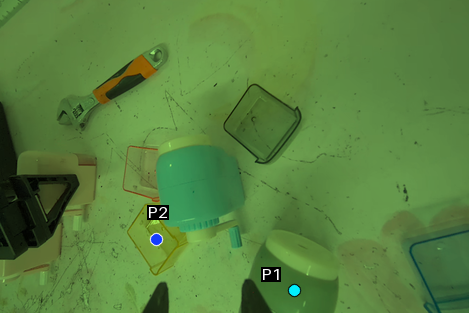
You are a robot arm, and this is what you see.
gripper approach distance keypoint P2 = 0.16 metres
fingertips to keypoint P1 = 0.08 metres
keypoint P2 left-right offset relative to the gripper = 0.06 metres left
